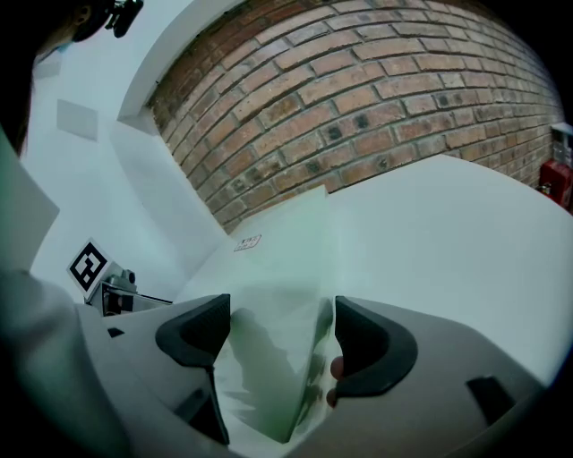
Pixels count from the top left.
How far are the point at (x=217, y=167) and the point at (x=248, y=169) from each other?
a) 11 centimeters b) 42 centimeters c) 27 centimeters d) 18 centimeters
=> a
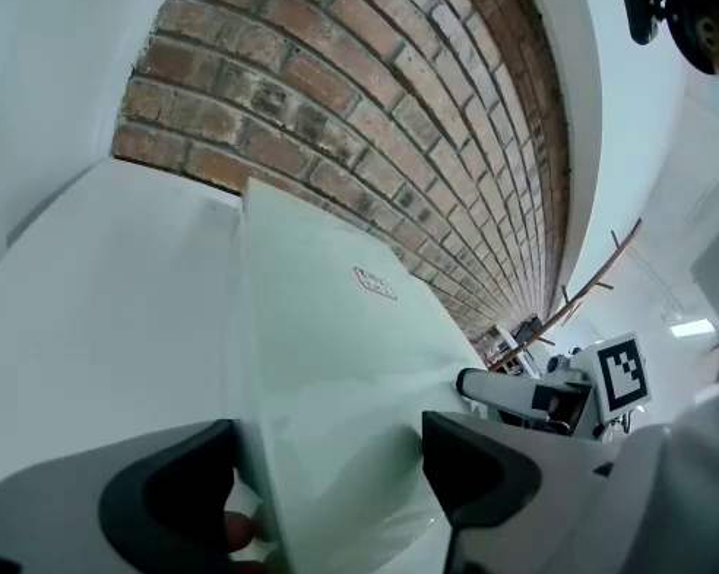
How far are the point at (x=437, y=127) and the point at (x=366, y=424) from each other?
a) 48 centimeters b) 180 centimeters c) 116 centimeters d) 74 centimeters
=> a
